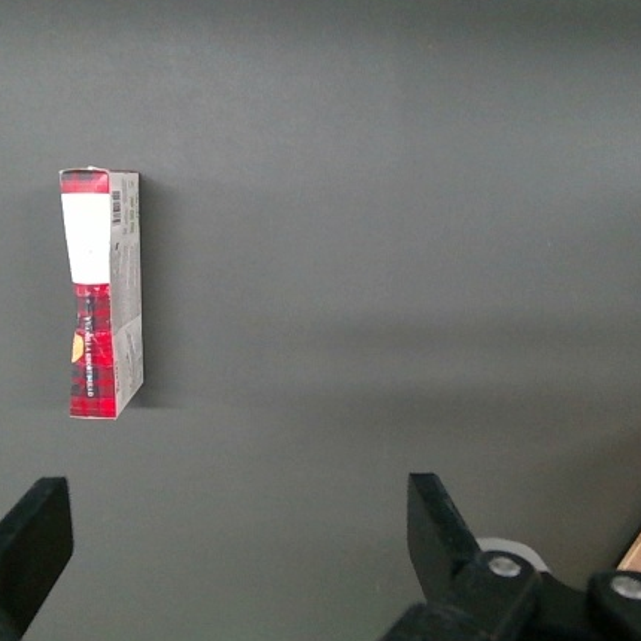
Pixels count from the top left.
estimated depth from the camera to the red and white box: 44 cm
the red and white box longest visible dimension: 20 cm
